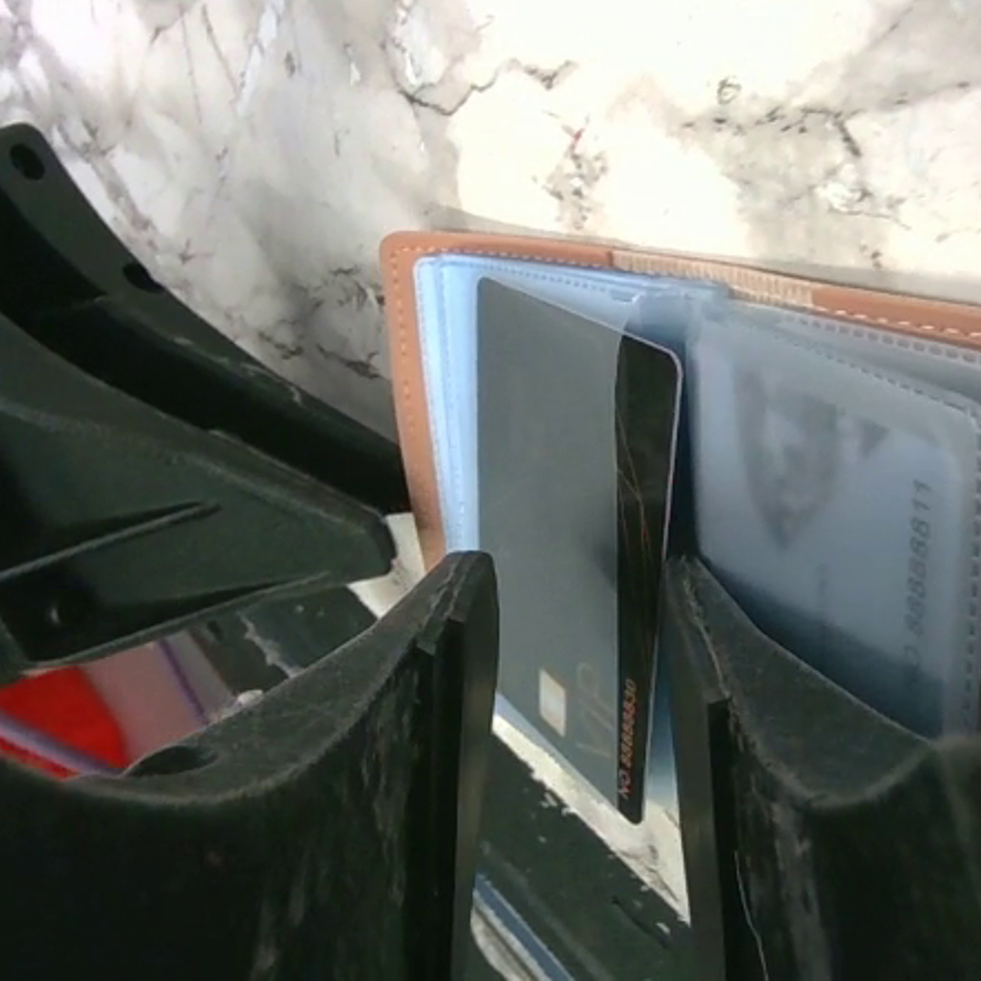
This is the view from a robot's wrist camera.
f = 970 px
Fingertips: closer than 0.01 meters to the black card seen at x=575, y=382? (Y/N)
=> N.
